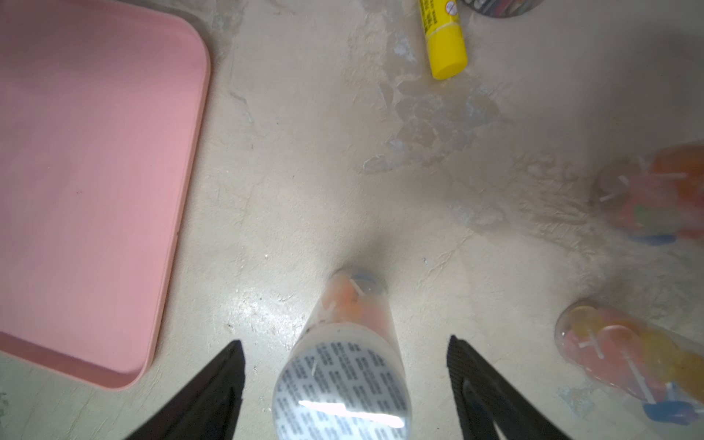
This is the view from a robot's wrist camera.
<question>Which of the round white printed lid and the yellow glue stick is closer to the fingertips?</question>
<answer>round white printed lid</answer>
